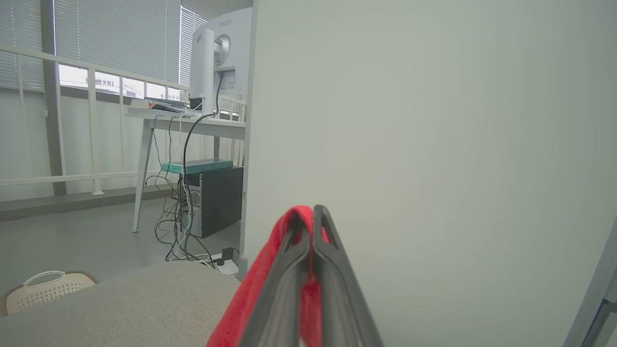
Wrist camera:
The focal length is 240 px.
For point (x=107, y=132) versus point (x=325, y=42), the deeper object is point (x=107, y=132).
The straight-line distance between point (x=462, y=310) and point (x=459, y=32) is 58.9cm.
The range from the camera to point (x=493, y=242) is 47.7cm.
